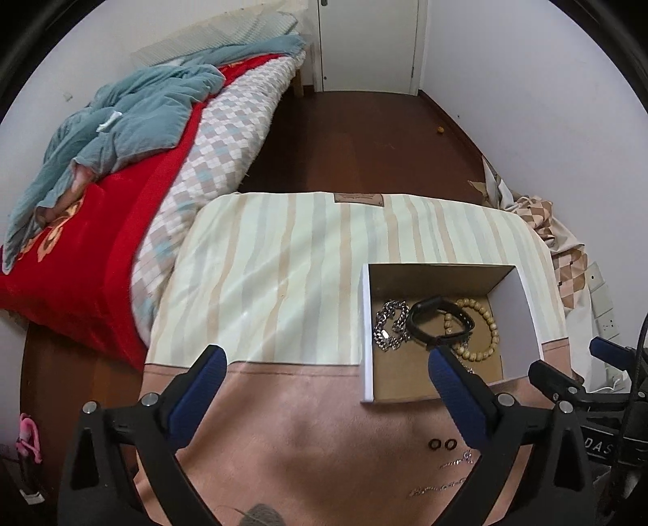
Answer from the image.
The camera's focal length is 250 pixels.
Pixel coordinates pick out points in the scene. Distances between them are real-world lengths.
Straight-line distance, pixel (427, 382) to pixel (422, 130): 1.637 m.
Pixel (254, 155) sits 0.522 m from the camera.
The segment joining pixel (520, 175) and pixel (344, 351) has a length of 1.182 m.
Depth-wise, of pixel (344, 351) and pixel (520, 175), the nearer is pixel (344, 351).
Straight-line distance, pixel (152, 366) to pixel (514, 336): 0.422 m.
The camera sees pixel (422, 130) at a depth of 1.350 m.
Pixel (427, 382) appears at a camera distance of 0.226 m.
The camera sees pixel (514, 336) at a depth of 0.210 m.
